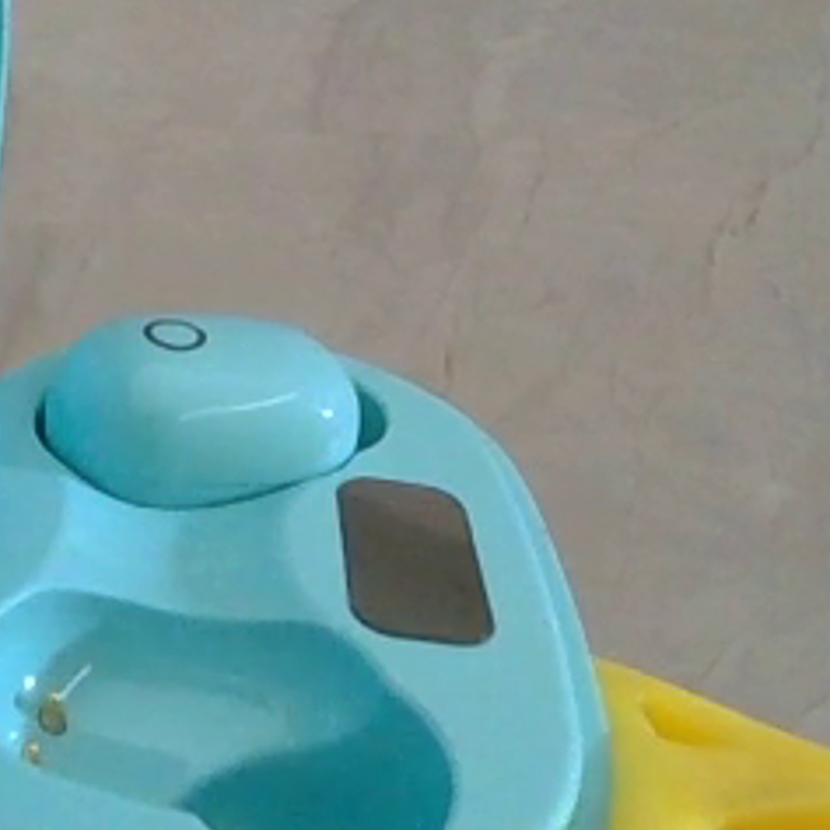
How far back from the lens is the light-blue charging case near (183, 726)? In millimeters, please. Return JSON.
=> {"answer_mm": 72}
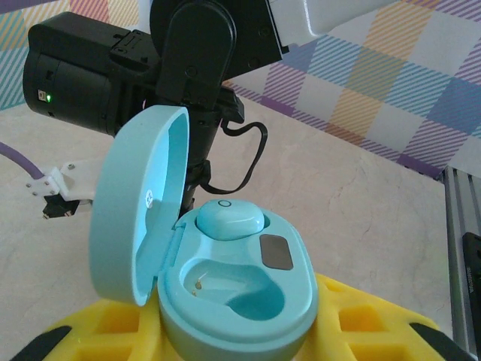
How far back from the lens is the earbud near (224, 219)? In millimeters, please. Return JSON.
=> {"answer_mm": 87}
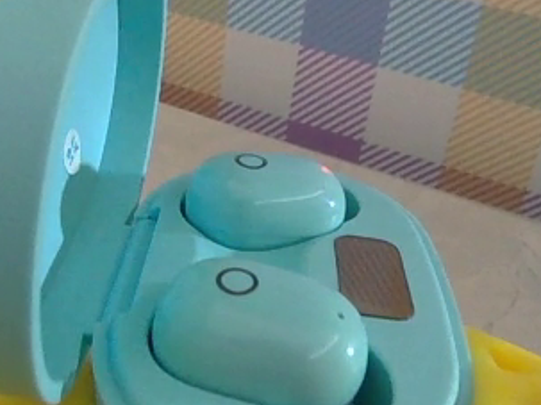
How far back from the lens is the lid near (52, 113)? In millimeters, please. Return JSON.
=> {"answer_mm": 52}
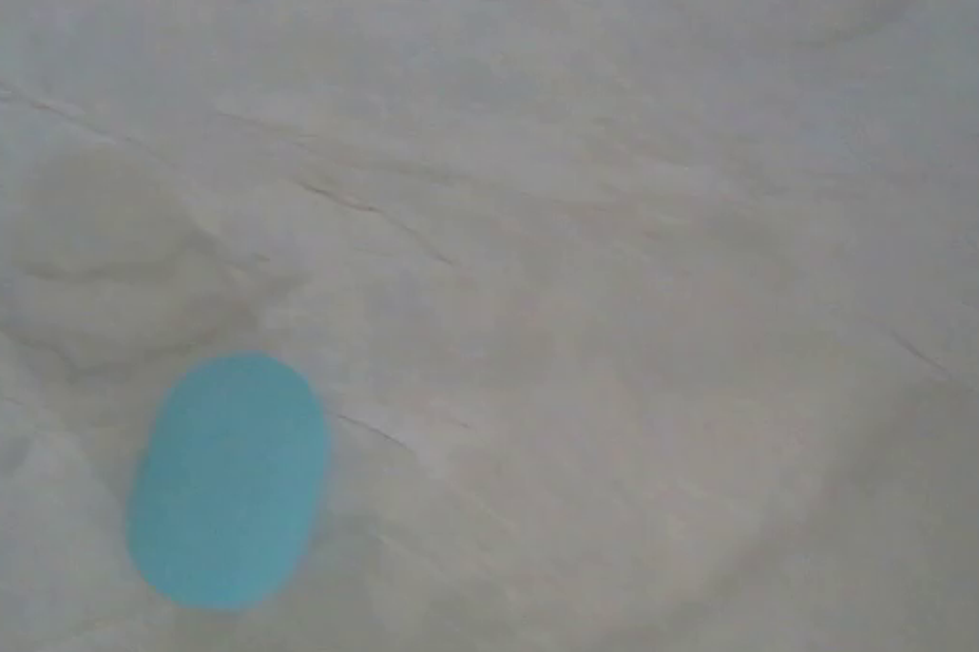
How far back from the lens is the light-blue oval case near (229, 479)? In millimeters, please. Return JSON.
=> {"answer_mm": 166}
